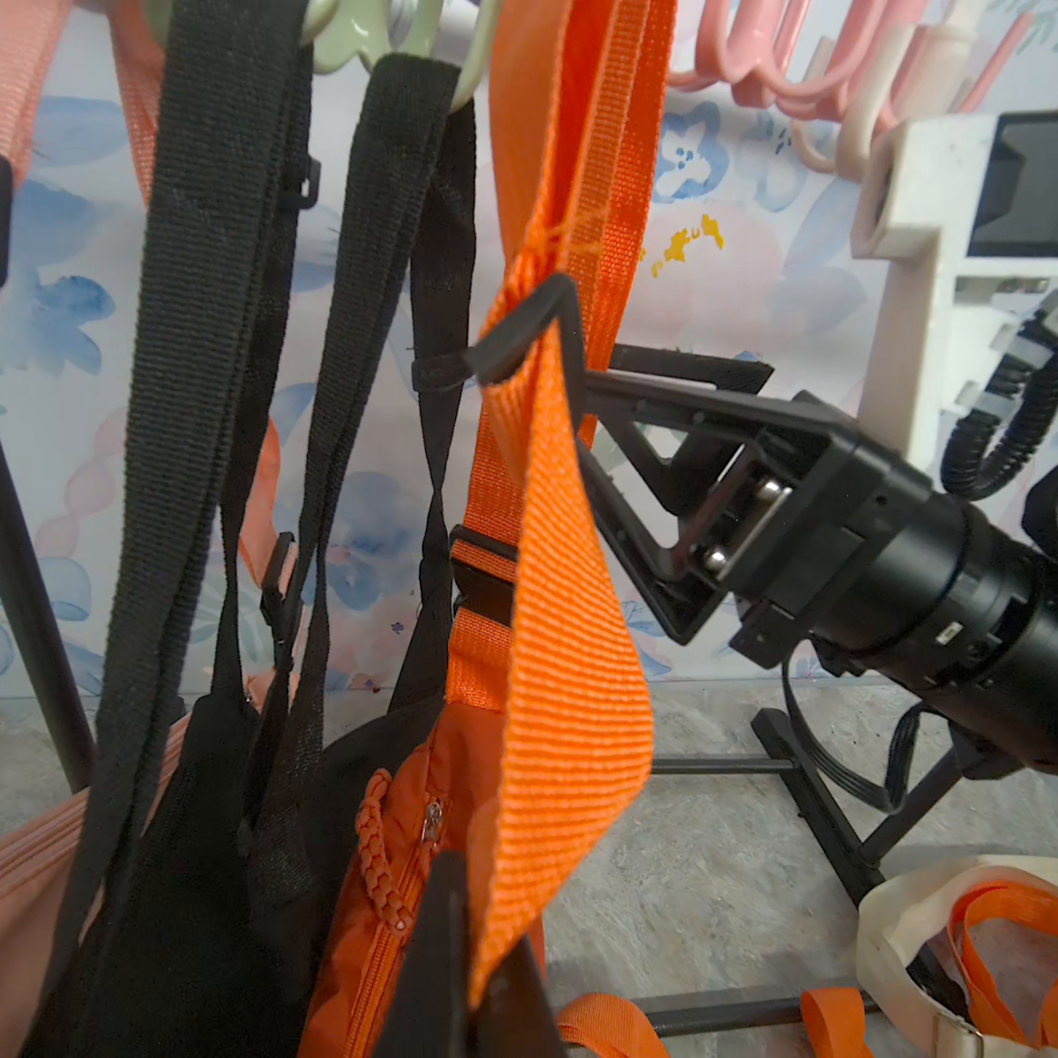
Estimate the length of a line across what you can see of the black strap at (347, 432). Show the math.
Real size ≈ 28.0 cm
Endpoints: (263, 913), (413, 58)
Size in pixels = √((413 − 263)² + (913 − 58)²) = 868 px
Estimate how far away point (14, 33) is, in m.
0.134
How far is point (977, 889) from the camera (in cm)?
49.0
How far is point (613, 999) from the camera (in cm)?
36.4
